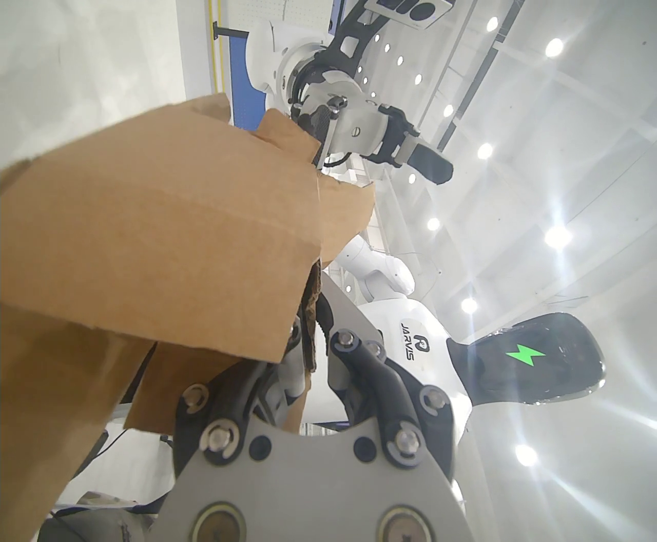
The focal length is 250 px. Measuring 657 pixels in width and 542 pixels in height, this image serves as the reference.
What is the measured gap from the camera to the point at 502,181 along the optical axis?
3979 millimetres

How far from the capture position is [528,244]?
3.651 m

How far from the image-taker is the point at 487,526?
314.5 cm

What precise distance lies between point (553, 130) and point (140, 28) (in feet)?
16.379

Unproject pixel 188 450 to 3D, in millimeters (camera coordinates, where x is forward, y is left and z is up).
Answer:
(61, 32, -45)

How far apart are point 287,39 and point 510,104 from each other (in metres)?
5.334

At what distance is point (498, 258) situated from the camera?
13.261ft

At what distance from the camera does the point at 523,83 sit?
346.7 centimetres

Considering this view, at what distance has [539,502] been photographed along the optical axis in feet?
9.033

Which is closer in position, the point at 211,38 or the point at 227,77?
the point at 211,38

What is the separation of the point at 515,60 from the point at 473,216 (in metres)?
2.526

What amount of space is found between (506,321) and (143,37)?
488.3cm

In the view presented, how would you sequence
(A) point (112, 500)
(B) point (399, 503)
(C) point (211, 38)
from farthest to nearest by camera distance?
(C) point (211, 38), (A) point (112, 500), (B) point (399, 503)

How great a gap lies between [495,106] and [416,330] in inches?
212.18

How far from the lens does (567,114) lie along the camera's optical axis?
3.042m

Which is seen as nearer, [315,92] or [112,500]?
[315,92]

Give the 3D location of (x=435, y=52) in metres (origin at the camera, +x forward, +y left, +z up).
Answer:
(4.607, -2.422, 4.474)

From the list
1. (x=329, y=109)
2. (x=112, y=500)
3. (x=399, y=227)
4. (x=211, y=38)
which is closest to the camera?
(x=329, y=109)

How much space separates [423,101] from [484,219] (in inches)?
114.64

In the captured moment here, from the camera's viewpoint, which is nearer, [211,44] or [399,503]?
[399,503]

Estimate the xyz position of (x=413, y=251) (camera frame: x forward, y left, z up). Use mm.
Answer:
(5421, -2203, 530)

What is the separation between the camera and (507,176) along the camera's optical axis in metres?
3.792

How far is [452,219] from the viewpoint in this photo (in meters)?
4.796
